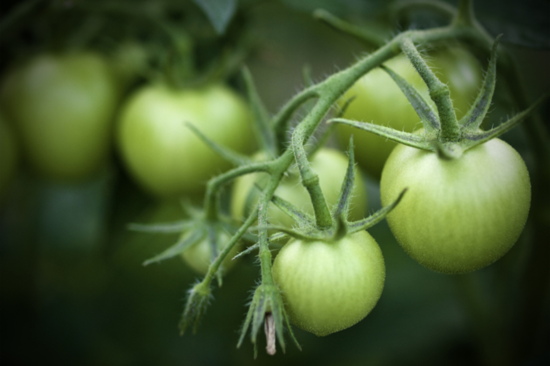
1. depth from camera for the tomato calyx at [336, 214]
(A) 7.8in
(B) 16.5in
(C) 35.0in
A
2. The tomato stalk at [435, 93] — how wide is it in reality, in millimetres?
6mm
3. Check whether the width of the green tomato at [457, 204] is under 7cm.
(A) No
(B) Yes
B
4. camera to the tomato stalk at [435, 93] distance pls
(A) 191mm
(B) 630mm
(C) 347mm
A
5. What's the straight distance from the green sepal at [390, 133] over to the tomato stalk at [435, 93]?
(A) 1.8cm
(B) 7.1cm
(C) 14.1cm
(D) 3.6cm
A
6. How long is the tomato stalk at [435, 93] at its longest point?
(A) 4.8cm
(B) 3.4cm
B
